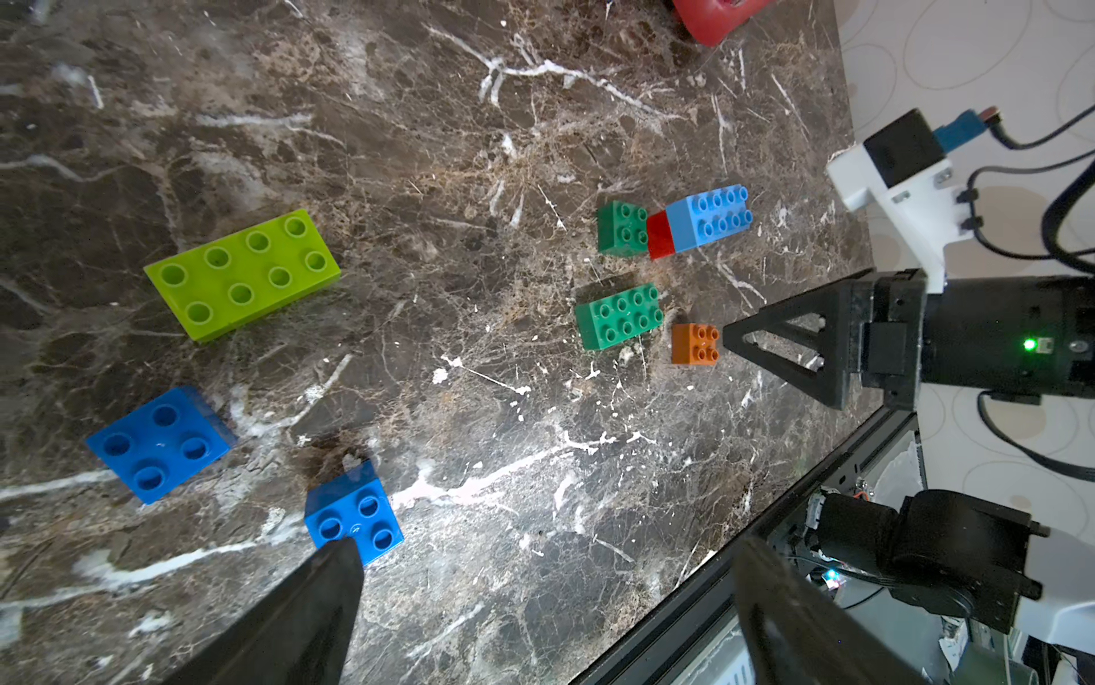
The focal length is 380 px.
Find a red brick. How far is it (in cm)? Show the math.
Location: (660, 235)
Edge pixels: (653, 215), (663, 257)
Size in pixels = √((663 - 653)² + (257 - 215)²) = 43 px
True size ≈ 3.2 cm
Distance from the camera = focal length × true size / size in pixels = 380 × 3.2 / 43 = 28.3 cm
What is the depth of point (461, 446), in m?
0.233
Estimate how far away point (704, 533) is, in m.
0.340
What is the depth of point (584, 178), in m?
0.287
